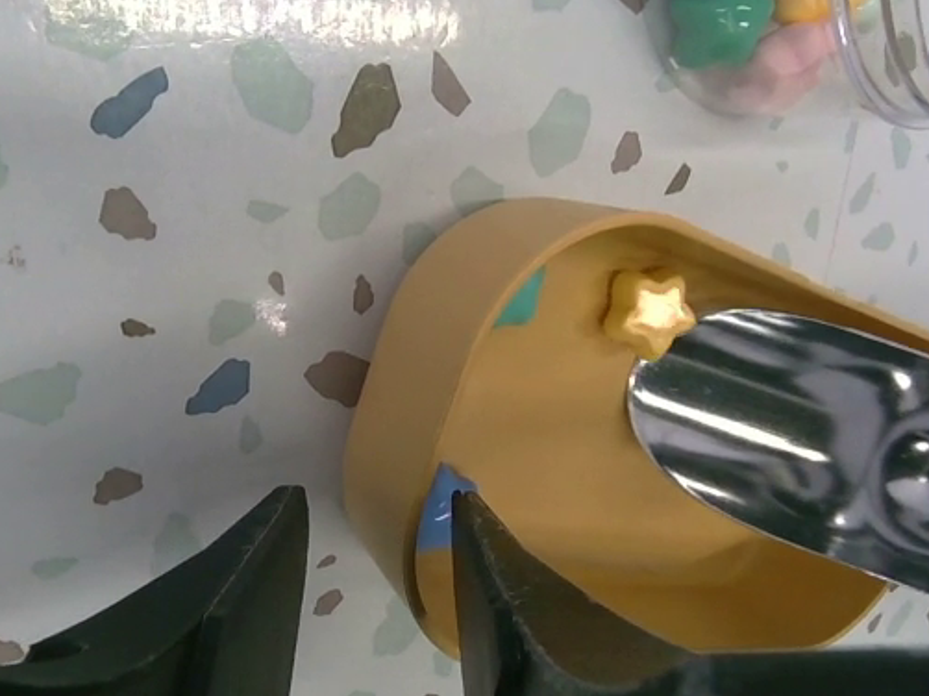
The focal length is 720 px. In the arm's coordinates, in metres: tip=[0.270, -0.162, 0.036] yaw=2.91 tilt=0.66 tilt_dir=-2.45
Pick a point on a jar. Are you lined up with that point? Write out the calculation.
Jar: pixel (768, 24)
Going straight down, the gripper lands at: (377, 502)
Offset right in the image ≈ 0.101 m
Offset up in the image ≈ 0.097 m
Image right, in the arm's axes = (cos(yaw), sin(yaw)) = (cos(2.91), sin(2.91)) = (-0.973, 0.230)
Image up, in the arm's axes = (-sin(yaw), cos(yaw)) = (-0.230, -0.973)
Move = offset right × image right + offset up × image up = 0.101 × (-0.973, 0.230) + 0.097 × (-0.230, -0.973) = (-0.121, -0.071) m
Target = tip + move = (0.270, -0.162) + (-0.121, -0.071) = (0.149, -0.233) m
Length of the move = √((-0.121)² + (-0.071)²) = 0.140 m
Lined up (within 0.02 m)? 0.140 ≥ 0.02, so no
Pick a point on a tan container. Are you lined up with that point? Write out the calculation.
Tan container: pixel (519, 406)
Going straight down, the gripper lands at: (377, 502)
Offset right in the image ≈ 0.050 m
Offset up in the image ≈ 0.006 m
Image right, in the arm's axes = (cos(yaw), sin(yaw)) = (cos(2.91), sin(2.91)) = (-0.973, 0.230)
Image up, in the arm's axes = (-sin(yaw), cos(yaw)) = (-0.230, -0.973)
Move = offset right × image right + offset up × image up = 0.050 × (-0.973, 0.230) + 0.006 × (-0.230, -0.973) = (-0.050, 0.006) m
Target = tip + move = (0.270, -0.162) + (-0.050, 0.006) = (0.220, -0.156) m
Length of the move = √((-0.050)² + 0.006²) = 0.050 m
Lined up (within 0.02 m)? 0.050 ≥ 0.02, so no
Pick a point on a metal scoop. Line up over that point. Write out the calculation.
Metal scoop: pixel (839, 441)
Going straight down, the gripper lands at: (377, 502)
Offset right in the image ≈ 0.134 m
Offset up in the image ≈ -0.007 m, ignoring height (the point only appears above the landing spot because of the viewpoint)
Image right, in the arm's axes = (cos(yaw), sin(yaw)) = (cos(2.91), sin(2.91)) = (-0.973, 0.230)
Image up, in the arm's axes = (-sin(yaw), cos(yaw)) = (-0.230, -0.973)
Move = offset right × image right + offset up × image up = 0.134 × (-0.973, 0.230) + (-0.007) × (-0.230, -0.973) = (-0.129, 0.038) m
Target = tip + move = (0.270, -0.162) + (-0.129, 0.038) = (0.141, -0.124) m
Length of the move = √((-0.129)² + 0.038²) = 0.134 m
Lined up before moving (within 0.02 m)? 0.134 ≥ 0.02, so no
